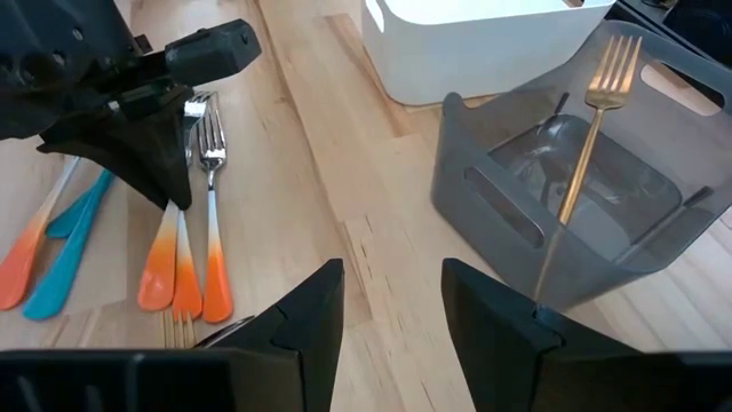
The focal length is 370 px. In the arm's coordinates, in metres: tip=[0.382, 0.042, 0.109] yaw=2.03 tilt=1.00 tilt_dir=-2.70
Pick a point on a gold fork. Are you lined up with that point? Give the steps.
Gold fork: at (589, 137)
Going straight down, the gripper lands at: (376, 371)
Error right in the picture ≈ 0.151 m
Error up in the picture ≈ 0.146 m
Picture right, in the arm's axes = (cos(yaw), sin(yaw)) = (cos(2.03), sin(2.03)) = (-0.443, 0.896)
Picture up, in the arm's axes = (-sin(yaw), cos(yaw)) = (-0.896, -0.443)
Move = error right × picture right + error up × picture up = 0.151 × (-0.443, 0.896) + 0.146 × (-0.896, -0.443) = (-0.198, 0.071) m
Goal = tip + move = (0.382, 0.042) + (-0.198, 0.071) = (0.184, 0.113) m
Length of the move = √((-0.198)² + 0.071²) = 0.210 m
Lined up (within 0.02 m)? 0.210 ≥ 0.02, so no
